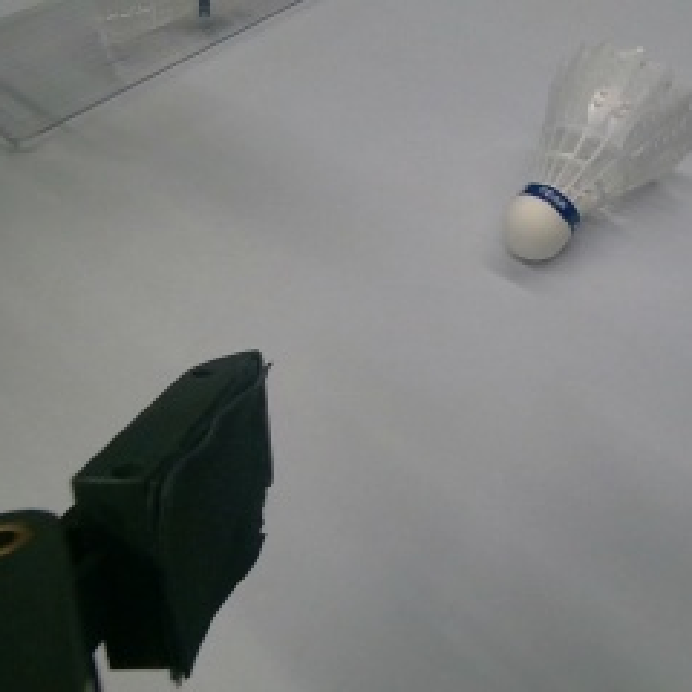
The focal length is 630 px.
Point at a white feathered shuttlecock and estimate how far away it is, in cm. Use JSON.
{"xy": [621, 122], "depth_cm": 22.7}
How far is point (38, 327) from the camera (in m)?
0.238
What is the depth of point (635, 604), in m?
0.164
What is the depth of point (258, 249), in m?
0.257
